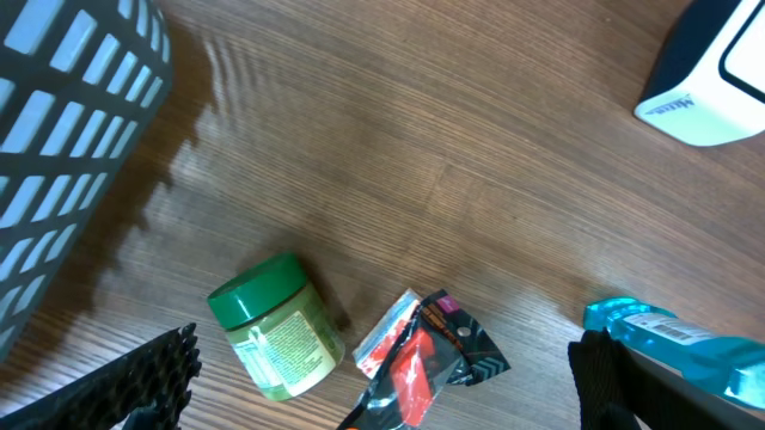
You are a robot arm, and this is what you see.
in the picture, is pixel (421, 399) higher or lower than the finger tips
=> lower
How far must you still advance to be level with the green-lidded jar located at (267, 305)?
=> 12.2 cm
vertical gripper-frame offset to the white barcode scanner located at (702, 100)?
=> up: 2.1 cm
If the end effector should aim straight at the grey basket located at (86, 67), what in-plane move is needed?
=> left: 12.4 cm and up: 5.7 cm
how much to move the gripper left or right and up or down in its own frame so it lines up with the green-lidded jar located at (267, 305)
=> left: 7.2 cm and down: 8.4 cm
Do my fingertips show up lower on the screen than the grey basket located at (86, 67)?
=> yes
